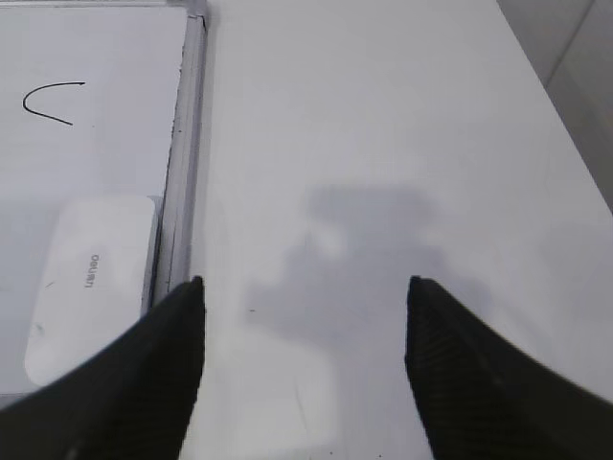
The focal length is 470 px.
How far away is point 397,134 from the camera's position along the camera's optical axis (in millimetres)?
434

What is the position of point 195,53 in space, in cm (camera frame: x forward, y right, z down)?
(47.2, -11.3, -16.0)

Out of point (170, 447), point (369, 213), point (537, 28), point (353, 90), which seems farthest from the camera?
point (537, 28)

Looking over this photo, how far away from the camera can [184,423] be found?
102 millimetres

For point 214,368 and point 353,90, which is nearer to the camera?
point 214,368

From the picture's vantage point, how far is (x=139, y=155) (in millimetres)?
391

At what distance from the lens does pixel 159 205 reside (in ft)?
1.192

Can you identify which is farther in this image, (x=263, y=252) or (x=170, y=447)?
(x=263, y=252)

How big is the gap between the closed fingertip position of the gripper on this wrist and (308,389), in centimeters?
19.7

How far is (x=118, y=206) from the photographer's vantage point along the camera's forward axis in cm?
32.8

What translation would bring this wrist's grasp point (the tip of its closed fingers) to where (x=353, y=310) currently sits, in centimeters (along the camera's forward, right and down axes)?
(21.0, 3.3, 4.3)

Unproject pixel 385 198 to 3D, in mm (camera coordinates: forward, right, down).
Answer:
(390, 64, -11)

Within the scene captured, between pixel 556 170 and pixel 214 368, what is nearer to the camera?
pixel 214 368

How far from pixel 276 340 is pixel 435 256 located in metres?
0.137

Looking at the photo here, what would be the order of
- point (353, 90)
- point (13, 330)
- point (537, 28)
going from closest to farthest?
1. point (13, 330)
2. point (353, 90)
3. point (537, 28)

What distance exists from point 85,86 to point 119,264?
0.224 m

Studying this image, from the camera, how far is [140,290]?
0.935 feet

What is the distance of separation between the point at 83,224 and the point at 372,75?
31.0 centimetres

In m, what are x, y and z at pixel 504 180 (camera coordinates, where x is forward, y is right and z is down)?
(0.408, 0.169, -0.028)

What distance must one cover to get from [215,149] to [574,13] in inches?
17.46

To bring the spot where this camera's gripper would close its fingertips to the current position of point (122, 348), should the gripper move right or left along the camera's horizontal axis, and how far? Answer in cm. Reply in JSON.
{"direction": "left", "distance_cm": 3.2}

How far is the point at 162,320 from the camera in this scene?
9.4cm

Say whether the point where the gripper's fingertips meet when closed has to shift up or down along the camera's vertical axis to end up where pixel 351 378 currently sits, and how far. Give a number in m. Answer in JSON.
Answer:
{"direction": "down", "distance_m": 0.081}

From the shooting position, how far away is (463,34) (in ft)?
1.739

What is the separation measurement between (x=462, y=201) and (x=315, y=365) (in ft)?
0.607

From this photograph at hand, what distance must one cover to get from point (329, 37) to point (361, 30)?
0.130 feet

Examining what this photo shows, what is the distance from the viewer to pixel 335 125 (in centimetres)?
43.7
